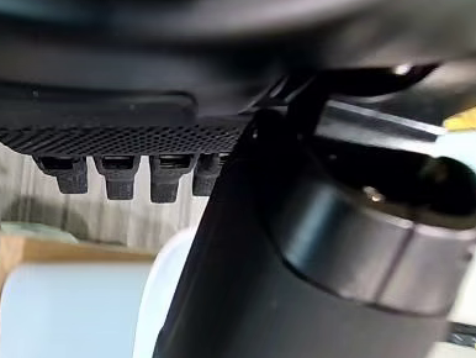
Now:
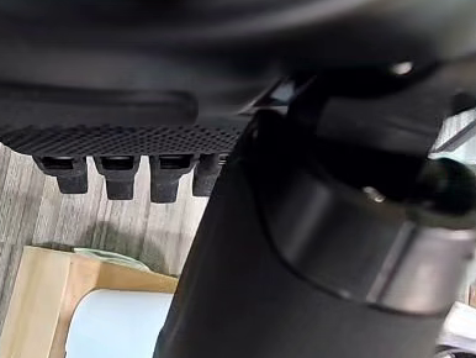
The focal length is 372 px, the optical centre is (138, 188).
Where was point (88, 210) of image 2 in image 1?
[11, 184]
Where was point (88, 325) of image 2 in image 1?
[20, 289]
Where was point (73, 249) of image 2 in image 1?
out of view
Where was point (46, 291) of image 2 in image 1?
out of view
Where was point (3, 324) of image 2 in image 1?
out of view
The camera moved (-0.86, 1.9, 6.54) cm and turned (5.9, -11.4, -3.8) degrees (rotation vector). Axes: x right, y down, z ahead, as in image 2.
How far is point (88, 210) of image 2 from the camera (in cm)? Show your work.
Match in image 1: (11, 184)
Lens distortion: small
Without the rotation = (11, 184) rotated by (-5.9, 11.4, 3.8) degrees = (88, 216)
Parallax in y = 216 - 210 = 6 px, too small to triangulate
Depth ~ 58.9 cm
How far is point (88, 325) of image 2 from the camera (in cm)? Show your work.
Match in image 1: (20, 289)
Lens distortion: small
Without the rotation = (20, 289) rotated by (-5.9, 11.4, 3.8) degrees = (88, 320)
Parallax in y = 320 - 325 = -5 px, too small to triangulate
Depth ~ 37.0 cm
